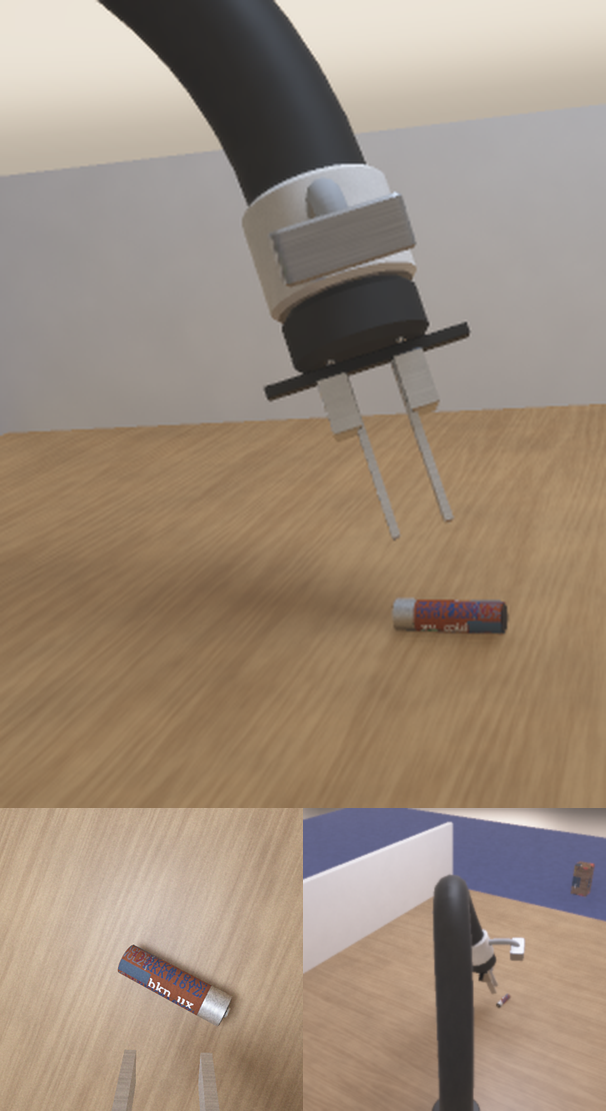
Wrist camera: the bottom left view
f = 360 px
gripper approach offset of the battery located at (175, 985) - 34 millimetres.
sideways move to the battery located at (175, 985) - Right: 2 millimetres.
